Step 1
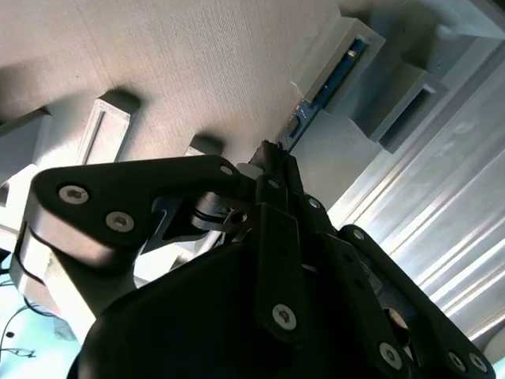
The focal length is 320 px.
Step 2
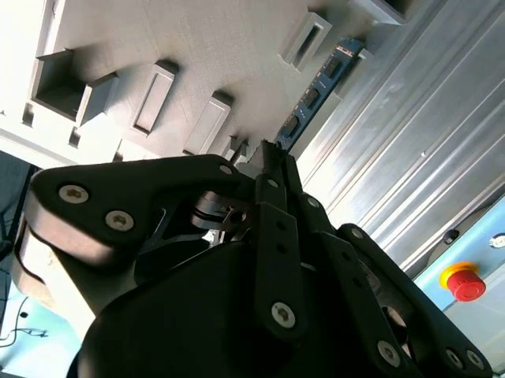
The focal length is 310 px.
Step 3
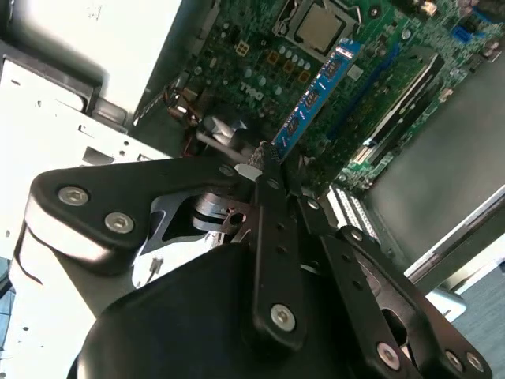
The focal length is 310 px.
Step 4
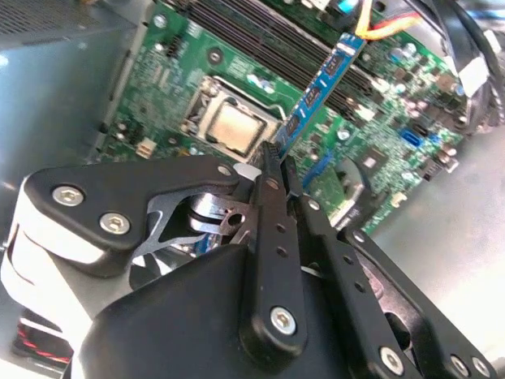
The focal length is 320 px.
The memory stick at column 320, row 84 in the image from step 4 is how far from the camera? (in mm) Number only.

157

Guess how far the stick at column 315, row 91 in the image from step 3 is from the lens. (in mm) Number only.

156

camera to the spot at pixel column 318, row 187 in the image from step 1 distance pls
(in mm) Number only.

179

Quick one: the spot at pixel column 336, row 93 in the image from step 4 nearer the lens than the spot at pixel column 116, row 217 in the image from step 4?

no

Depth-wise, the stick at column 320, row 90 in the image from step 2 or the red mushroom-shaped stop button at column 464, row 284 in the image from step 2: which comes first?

stick

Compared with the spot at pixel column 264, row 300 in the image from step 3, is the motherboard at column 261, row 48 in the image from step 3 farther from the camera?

yes

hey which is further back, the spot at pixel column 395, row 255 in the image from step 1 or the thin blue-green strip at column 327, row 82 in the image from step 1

spot at pixel column 395, row 255 in the image from step 1

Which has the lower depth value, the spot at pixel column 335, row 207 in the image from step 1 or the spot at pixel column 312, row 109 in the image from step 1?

spot at pixel column 312, row 109 in the image from step 1

